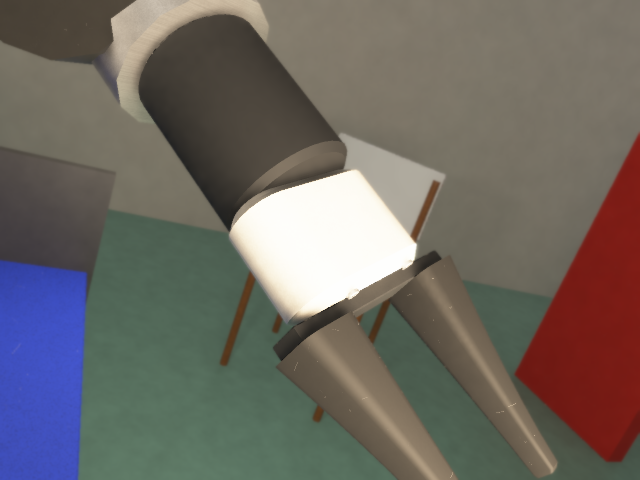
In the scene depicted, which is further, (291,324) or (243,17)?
(243,17)

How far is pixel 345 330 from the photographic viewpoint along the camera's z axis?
0.179 metres

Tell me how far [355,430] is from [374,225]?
0.249 ft

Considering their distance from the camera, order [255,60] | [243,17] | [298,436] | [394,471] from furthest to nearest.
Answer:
[298,436], [243,17], [255,60], [394,471]

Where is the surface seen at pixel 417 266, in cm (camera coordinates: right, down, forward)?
(4.0, 1.1, 22.5)

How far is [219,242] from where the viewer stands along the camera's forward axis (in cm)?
299.5

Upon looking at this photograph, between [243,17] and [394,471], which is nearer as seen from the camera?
[394,471]

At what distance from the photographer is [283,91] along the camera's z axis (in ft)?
0.690

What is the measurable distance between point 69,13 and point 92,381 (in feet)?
5.235

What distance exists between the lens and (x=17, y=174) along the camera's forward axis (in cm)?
85.7

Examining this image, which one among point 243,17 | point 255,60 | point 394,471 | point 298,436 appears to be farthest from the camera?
point 298,436

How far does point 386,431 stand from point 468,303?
0.072 meters

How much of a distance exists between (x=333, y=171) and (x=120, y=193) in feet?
9.432

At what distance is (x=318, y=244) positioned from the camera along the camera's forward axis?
0.192m

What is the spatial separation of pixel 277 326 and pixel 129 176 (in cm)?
123.4

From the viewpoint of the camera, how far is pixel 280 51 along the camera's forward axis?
2.870m

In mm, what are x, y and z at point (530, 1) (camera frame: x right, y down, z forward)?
(1228, -1391, 3219)

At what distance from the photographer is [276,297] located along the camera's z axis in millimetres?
193

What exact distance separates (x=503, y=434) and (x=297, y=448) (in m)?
1.543

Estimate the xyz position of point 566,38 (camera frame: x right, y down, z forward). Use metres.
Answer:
(1.517, -1.240, 3.396)

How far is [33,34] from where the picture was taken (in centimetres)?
22.0

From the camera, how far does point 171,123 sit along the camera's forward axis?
0.709 feet

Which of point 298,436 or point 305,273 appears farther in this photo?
point 298,436
